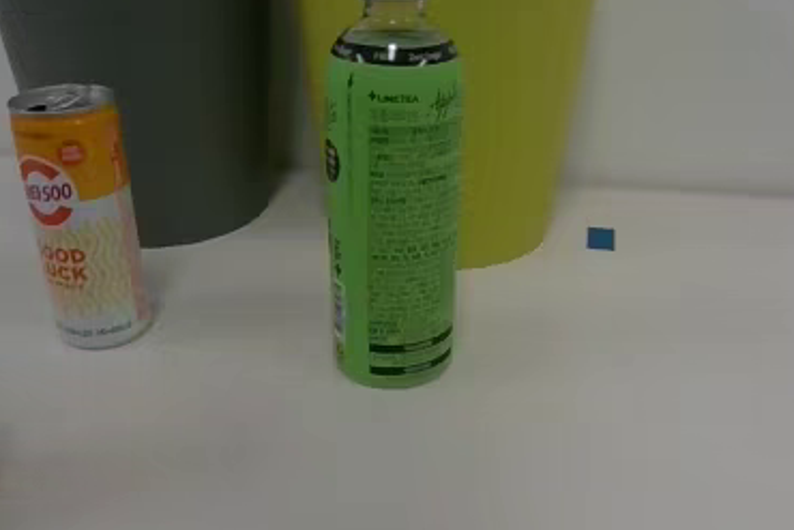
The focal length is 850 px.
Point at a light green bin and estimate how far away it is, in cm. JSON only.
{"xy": [481, 31], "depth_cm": 46.0}
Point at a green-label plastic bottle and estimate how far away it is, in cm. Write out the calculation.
Position in the image: (391, 174)
Edge pixels: (324, 161), (459, 166)
Apparent size = √((459 − 324)² + (166 − 161)²) = 135 px
Real size ≈ 6.2 cm
Depth = focal length × real size ÷ apparent size = 850 × 6.2 ÷ 135 = 39.0 cm
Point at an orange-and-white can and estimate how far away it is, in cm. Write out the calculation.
Position in the image: (78, 217)
Edge pixels: (58, 87), (104, 349)
Apparent size = √((104 − 58)² + (349 − 87)²) = 266 px
Real size ≈ 14.0 cm
Depth = focal length × real size ÷ apparent size = 850 × 14.0 ÷ 266 = 44.7 cm
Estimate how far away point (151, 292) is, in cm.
52.8
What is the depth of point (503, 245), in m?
0.554
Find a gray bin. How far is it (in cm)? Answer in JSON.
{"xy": [127, 43], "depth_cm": 50.2}
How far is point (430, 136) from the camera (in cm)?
36.6
